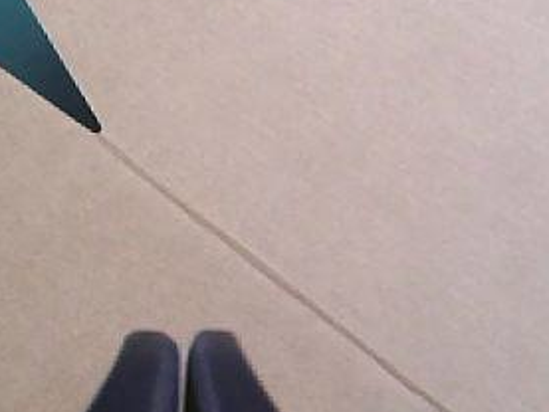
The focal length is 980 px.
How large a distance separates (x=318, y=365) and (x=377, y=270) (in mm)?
36

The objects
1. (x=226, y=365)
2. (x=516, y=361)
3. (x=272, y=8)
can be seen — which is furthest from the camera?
(x=272, y=8)

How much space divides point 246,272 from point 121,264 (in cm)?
4.2

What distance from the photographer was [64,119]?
35.0cm

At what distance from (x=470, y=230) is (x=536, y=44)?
73 millimetres

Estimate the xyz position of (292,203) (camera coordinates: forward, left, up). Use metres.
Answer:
(0.327, -0.006, 0.001)

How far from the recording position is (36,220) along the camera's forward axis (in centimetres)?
33.6

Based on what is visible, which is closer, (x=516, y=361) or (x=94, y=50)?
(x=516, y=361)

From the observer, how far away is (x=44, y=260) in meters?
0.329

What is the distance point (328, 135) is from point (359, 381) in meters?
0.085

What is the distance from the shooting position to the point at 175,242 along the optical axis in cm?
32.5

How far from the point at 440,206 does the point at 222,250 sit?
7.1 centimetres

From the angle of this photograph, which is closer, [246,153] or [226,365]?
[226,365]

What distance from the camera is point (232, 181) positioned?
333 mm

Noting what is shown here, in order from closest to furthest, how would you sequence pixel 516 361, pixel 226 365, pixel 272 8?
pixel 226 365
pixel 516 361
pixel 272 8

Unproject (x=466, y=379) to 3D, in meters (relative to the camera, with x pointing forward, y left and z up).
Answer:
(0.296, -0.055, -0.050)

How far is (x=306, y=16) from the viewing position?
358 mm

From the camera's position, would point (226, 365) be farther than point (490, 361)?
No

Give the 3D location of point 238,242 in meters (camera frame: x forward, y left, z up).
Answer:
(0.322, 0.012, -0.012)

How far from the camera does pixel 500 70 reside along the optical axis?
339mm

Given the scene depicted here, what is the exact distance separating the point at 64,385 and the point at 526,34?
0.636 feet

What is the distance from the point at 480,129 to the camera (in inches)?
13.01

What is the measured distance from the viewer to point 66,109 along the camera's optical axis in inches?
16.14
